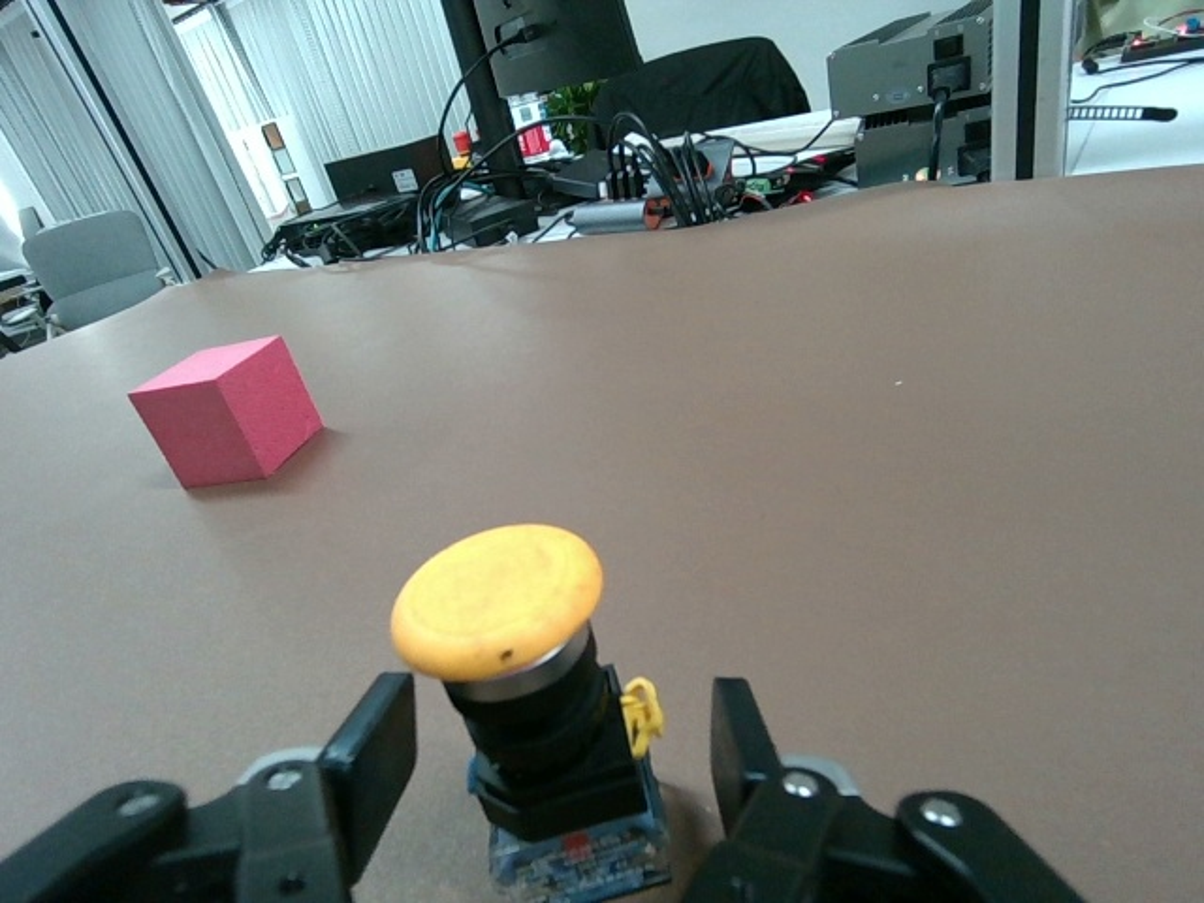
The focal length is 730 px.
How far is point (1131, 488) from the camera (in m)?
0.219
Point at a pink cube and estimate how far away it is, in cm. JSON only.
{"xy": [228, 414], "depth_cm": 36.8}
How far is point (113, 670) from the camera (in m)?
0.267
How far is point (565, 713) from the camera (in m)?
0.131
